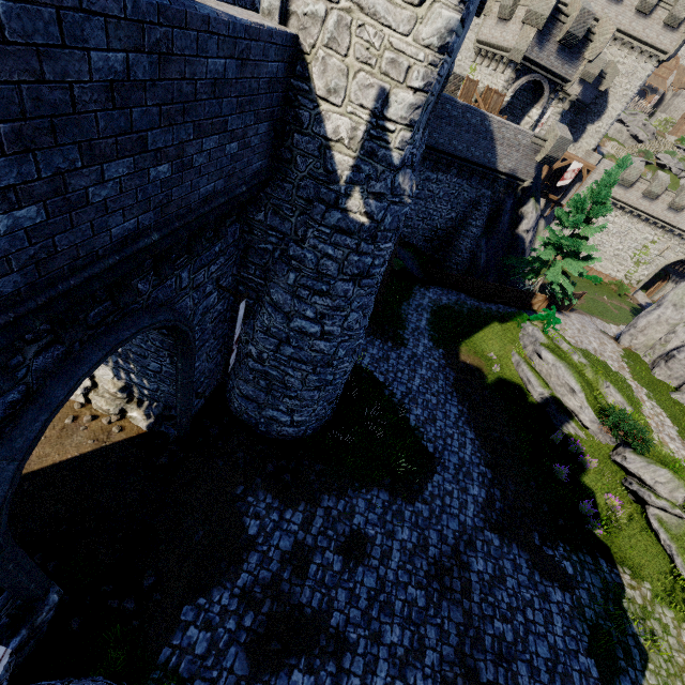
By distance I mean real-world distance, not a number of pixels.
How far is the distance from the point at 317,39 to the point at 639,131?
8361cm

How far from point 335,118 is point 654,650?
61.4ft

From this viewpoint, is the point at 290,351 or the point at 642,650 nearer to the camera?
the point at 290,351

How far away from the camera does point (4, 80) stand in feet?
8.21

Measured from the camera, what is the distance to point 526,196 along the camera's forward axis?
27.1m

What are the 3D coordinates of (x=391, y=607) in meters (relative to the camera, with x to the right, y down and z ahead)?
(1.43, 7.79, 10.07)

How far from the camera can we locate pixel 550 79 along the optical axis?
78.9 ft

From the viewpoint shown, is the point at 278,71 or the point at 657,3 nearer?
the point at 278,71

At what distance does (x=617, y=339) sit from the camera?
2558 centimetres

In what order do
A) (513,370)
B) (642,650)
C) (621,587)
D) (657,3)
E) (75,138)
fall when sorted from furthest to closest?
1. (657,3)
2. (513,370)
3. (621,587)
4. (642,650)
5. (75,138)

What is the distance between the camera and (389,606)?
1007cm

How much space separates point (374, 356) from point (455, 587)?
999 cm

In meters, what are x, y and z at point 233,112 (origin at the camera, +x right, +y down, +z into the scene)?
(-1.75, -3.69, 5.50)

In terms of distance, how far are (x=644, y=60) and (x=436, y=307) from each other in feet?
124

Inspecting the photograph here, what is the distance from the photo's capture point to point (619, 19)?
33.5m

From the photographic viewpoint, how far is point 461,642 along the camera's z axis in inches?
387

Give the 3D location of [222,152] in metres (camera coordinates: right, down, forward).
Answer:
(-2.00, -3.15, 5.68)

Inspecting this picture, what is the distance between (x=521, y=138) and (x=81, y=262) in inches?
1038

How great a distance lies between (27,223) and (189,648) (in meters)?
9.76

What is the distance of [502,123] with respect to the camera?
69.4 feet

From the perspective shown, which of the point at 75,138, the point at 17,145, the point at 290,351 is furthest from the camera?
the point at 290,351

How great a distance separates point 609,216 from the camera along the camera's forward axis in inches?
1522

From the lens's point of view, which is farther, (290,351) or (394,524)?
(394,524)
